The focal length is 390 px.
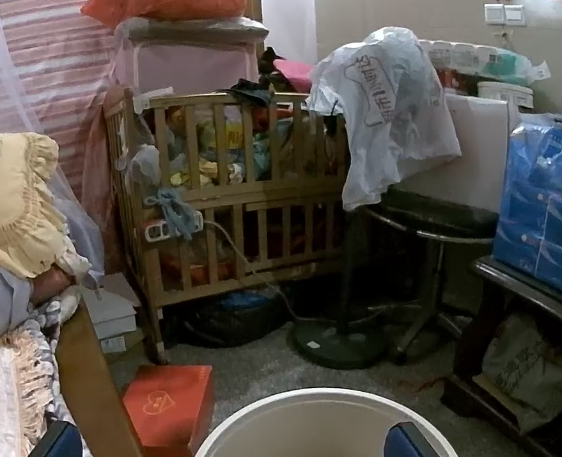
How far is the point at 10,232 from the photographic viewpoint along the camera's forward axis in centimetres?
50.1

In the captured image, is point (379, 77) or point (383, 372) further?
point (383, 372)

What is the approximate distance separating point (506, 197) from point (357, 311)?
72.0 centimetres

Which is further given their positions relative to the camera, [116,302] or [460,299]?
[460,299]

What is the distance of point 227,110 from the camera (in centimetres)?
113.9

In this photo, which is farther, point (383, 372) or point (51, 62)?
point (51, 62)

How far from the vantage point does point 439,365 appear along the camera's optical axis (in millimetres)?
1180

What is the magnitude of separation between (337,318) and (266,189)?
48.7cm

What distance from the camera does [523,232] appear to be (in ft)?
2.632

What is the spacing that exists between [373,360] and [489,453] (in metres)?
0.492

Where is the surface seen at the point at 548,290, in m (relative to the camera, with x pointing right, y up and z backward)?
(0.597, -0.097, -0.725)

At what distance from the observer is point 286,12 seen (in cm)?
195.9

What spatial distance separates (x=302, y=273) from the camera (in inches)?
54.60

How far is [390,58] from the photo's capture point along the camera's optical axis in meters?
0.960

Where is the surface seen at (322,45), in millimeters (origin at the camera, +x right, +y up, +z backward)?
(258, 1045, -2070)

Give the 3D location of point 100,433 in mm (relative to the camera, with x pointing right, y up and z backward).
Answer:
(-188, -208, -339)

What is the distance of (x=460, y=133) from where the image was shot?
1.071 metres

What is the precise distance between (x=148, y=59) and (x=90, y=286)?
0.816 m

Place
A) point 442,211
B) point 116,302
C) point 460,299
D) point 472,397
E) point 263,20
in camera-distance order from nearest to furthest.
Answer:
point 472,397 < point 442,211 < point 116,302 < point 460,299 < point 263,20

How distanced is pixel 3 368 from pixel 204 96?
894 mm

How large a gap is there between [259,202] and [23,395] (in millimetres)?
955

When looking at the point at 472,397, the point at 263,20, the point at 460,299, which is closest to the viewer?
the point at 472,397

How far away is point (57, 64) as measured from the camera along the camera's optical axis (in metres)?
1.401
